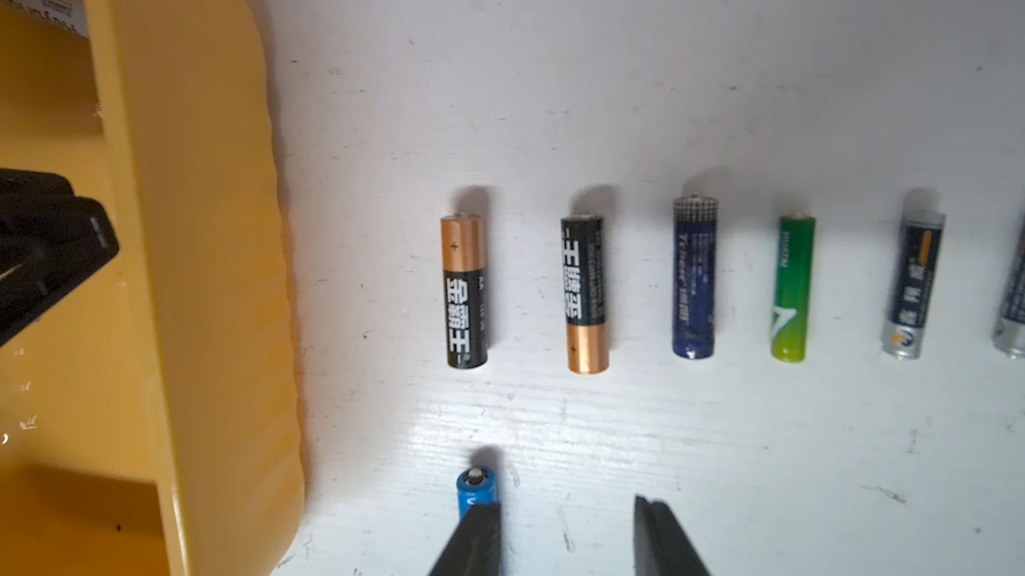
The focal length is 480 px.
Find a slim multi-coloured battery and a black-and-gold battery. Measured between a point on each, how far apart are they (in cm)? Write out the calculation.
Slim multi-coloured battery: at (920, 231), depth ~ 14.0 cm
Black-and-gold battery: at (582, 228), depth ~ 14.8 cm
Gap in the image plane ~ 9.8 cm
Depth gap = 14.8 - 14.0 = 0.8 cm
Distance = sqrt(gap in the image plane**2 + depth gap**2) = sqrt(9.8**2 + 0.8**2) = 9.8 cm
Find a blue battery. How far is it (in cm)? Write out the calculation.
Position in the image: (696, 210)
Edges: (693, 359), (695, 194)
Apparent size = sqrt((695 - 693)**2 + (359 - 194)**2) = 165 px
Actual size ~ 4.7 cm
Depth = focal length * actual size / apparent size = 480 * 4.7 / 165 = 13.7 cm
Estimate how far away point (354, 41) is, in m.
0.158
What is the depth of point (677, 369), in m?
0.164
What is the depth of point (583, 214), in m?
0.157
